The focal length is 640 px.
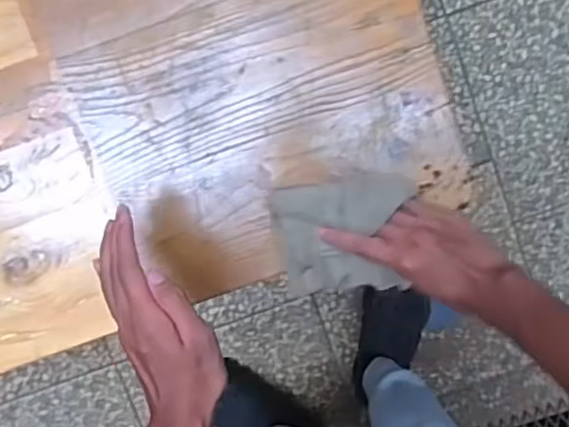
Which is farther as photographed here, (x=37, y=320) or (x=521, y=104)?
(x=521, y=104)

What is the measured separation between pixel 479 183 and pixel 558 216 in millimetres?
162

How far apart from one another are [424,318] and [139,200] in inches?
27.65

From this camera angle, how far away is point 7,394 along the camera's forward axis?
122.8cm

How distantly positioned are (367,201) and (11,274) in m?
0.37

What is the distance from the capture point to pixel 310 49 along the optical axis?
2.056ft

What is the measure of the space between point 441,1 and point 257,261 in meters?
0.69

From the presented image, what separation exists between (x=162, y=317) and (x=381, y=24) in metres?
0.35

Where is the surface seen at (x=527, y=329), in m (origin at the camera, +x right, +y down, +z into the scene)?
(0.200, 0.096, 0.518)

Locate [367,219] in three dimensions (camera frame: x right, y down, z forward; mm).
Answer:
(80, 6, 610)

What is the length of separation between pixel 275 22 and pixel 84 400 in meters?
0.90

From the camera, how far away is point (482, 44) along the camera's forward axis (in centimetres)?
112.9

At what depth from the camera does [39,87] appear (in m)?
0.63

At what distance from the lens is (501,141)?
1151 millimetres

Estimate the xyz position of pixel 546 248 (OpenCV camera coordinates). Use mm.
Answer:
(490, 66, 1178)

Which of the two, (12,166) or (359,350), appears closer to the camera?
(12,166)

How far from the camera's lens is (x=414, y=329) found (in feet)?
3.83

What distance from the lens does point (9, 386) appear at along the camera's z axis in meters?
1.23

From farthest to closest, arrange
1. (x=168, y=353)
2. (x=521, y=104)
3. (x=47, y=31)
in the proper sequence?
1. (x=521, y=104)
2. (x=47, y=31)
3. (x=168, y=353)

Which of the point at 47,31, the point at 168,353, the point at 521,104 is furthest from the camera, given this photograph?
the point at 521,104

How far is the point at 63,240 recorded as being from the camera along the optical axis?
65.4 centimetres

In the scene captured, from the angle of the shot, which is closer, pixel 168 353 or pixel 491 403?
pixel 168 353

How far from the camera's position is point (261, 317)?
1.21m
